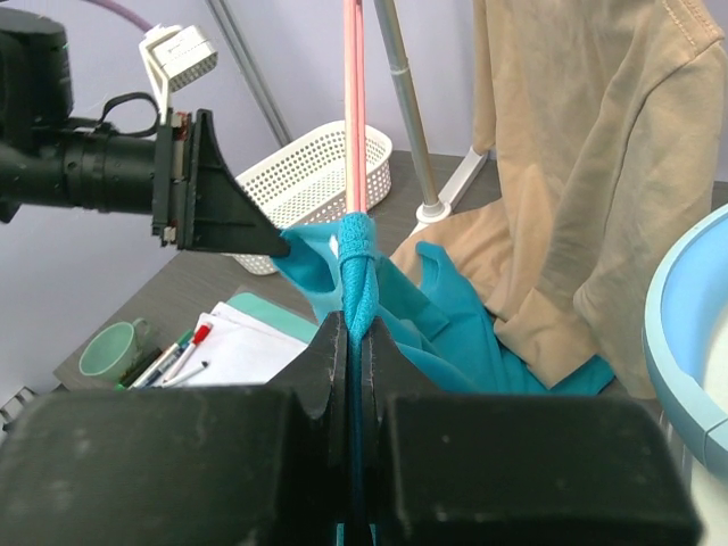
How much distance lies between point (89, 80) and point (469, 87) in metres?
0.632

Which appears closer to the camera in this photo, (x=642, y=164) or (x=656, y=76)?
(x=656, y=76)

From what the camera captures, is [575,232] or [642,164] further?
[575,232]

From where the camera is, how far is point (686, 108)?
21.4 cm

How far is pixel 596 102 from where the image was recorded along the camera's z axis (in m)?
0.337

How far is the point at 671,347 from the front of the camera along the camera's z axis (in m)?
0.181

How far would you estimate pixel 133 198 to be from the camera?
30.6 centimetres

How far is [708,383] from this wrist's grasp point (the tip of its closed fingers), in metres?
0.170

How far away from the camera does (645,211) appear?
0.842ft

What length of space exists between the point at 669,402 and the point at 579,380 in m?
0.306

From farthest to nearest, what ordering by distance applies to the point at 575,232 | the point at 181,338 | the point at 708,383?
the point at 181,338 → the point at 575,232 → the point at 708,383

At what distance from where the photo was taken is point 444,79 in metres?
0.736

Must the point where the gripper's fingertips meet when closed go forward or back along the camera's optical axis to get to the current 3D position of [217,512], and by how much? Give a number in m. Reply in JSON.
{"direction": "back", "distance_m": 0.117}

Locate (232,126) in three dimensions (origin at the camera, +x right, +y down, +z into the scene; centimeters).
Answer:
(-29.0, -31.9, 97.0)

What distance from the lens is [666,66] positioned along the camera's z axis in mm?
210

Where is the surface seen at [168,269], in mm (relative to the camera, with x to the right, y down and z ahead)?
(-389, -7, 878)

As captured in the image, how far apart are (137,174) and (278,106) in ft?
2.602

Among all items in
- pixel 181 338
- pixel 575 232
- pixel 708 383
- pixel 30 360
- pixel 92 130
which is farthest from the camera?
pixel 30 360

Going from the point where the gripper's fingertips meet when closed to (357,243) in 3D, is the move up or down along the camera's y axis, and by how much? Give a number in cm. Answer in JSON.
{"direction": "up", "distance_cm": 2.6}

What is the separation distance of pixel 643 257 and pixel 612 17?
0.465ft

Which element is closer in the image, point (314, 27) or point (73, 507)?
point (73, 507)

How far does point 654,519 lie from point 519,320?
0.476 meters

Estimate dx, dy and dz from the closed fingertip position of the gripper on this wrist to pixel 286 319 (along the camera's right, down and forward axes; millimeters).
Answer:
(-118, 53, 527)

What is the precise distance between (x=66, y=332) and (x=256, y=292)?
0.368m

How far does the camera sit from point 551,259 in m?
0.432

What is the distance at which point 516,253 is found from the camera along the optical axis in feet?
1.642

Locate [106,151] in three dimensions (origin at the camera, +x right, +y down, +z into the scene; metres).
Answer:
(-0.172, -0.080, 0.293)
